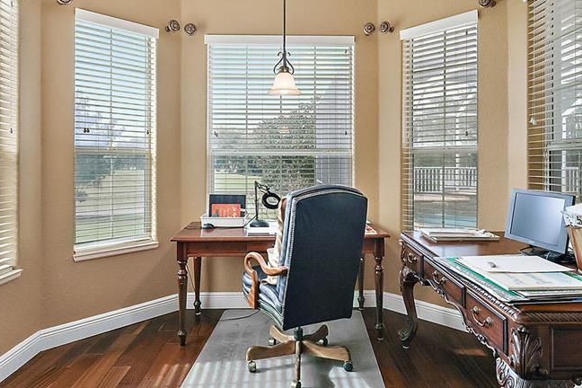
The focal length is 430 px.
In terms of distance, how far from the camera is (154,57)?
342 cm

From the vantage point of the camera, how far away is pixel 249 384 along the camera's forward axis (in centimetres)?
242

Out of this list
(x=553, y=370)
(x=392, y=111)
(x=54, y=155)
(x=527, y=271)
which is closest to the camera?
(x=553, y=370)

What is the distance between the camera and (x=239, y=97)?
3645 millimetres

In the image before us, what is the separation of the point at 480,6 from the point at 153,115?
2.56m

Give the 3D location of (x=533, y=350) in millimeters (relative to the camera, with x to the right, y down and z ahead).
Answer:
(744, 477, 1340)

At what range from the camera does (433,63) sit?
3286mm

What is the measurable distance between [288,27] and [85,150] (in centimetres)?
186

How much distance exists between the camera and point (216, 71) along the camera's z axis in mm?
3608

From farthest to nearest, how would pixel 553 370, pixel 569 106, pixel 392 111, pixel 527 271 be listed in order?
pixel 392 111
pixel 569 106
pixel 527 271
pixel 553 370

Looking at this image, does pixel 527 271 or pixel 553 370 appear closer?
pixel 553 370

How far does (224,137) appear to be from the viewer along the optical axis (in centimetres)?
366

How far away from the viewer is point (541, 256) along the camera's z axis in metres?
1.98

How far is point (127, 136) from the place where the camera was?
10.8 ft

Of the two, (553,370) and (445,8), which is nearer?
(553,370)

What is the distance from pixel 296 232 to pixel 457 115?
1.68 metres

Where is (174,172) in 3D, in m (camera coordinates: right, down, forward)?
(-0.95, -0.18, 3.57)

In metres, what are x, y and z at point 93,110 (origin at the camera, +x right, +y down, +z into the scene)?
(-1.42, -0.60, 3.12)

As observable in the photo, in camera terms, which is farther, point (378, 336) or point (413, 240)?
point (378, 336)

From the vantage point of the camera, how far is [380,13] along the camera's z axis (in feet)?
11.7

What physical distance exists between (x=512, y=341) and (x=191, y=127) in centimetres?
288

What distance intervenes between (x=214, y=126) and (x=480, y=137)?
2088 millimetres

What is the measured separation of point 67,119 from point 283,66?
1521 mm
